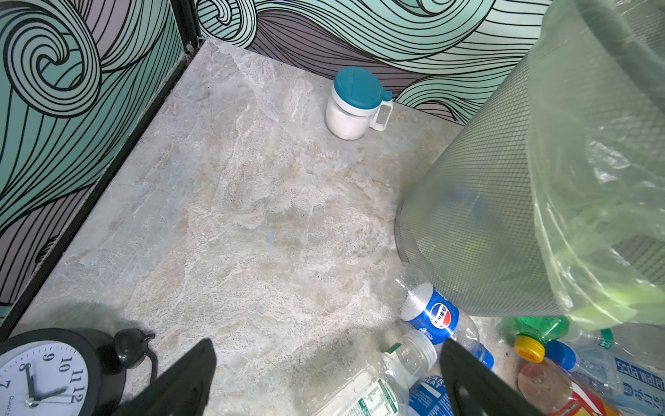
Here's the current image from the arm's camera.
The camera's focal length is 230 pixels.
Move the end effector until it points at the clock at <63, 370> — how far in each direction, sideways and vertical?
1) 23.0 cm left; 11.8 cm down
2) 23.0 cm left; 11.8 cm up
3) 23.0 cm right; 11.8 cm up
4) 23.0 cm right; 11.8 cm down
-> 1
The white jar at <358, 96> closer than 20 cm to the fingertips?
1) Yes
2) No
-> 2
Distance from the jaw tips to the clock at <63, 370> along the approach axis?
1) 28.7 cm
2) 6.7 cm
3) 3.2 cm
4) 13.8 cm
-> 2
